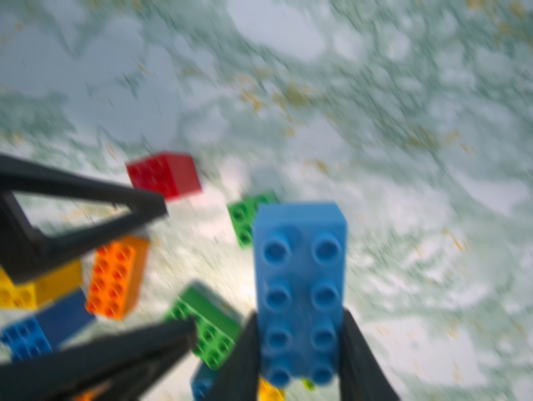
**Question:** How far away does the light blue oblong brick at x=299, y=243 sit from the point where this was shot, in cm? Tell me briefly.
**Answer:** It's about 7.4cm away.

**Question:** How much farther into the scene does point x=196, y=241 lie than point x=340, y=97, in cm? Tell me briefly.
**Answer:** Close to 3.2cm.

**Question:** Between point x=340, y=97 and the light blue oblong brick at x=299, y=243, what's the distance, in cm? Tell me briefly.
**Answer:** Roughly 15.4cm in a straight line.

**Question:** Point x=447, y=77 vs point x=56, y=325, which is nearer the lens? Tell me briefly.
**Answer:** It looks like point x=447, y=77 is nearer.

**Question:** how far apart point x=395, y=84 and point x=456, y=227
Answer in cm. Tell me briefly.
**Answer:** They're about 13.0cm apart.

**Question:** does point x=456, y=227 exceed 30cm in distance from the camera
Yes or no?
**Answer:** no

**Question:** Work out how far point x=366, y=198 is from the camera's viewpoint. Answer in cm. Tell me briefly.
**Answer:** Somewhere near 19.1cm.

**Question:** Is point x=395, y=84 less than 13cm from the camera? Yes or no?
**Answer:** no

